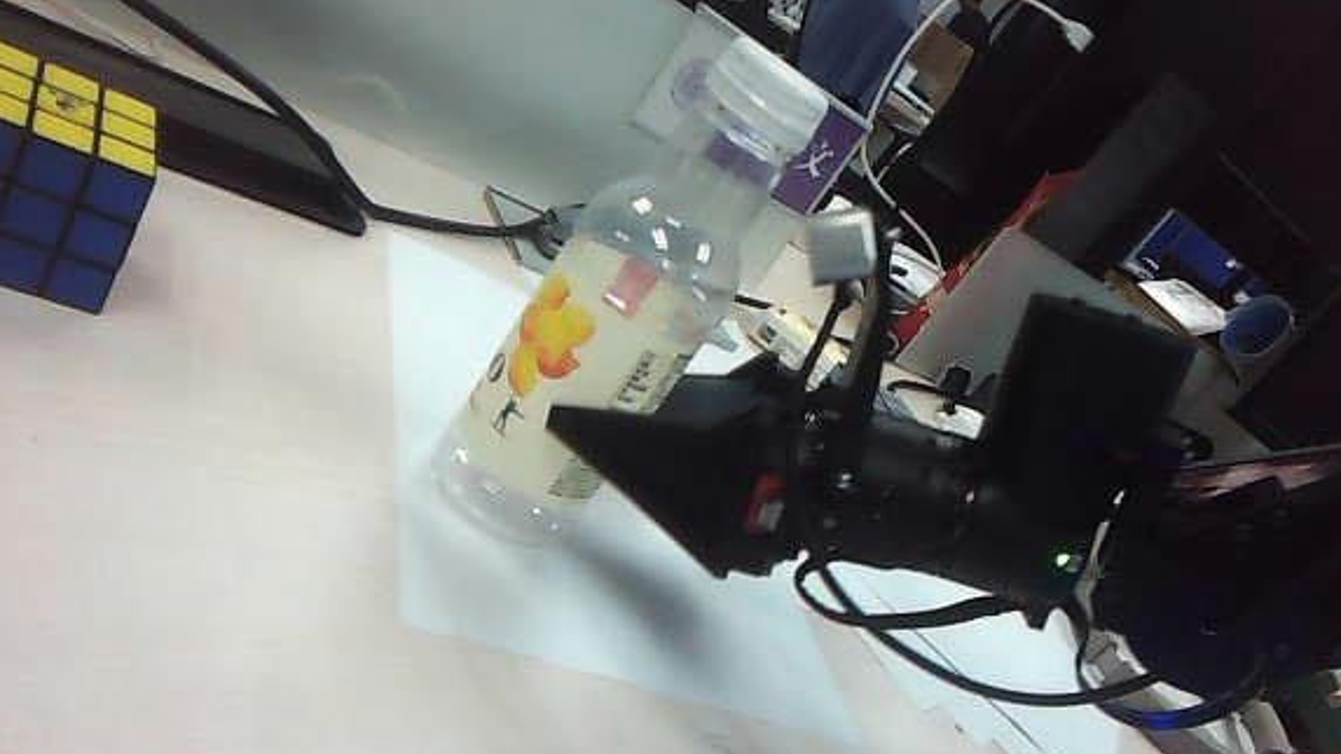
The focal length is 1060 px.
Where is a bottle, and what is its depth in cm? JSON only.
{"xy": [642, 279], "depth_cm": 36.7}
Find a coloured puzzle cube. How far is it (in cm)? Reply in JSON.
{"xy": [50, 151], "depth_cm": 33.6}
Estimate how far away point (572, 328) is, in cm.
37.6
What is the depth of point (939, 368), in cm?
107.1
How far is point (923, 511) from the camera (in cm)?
38.7
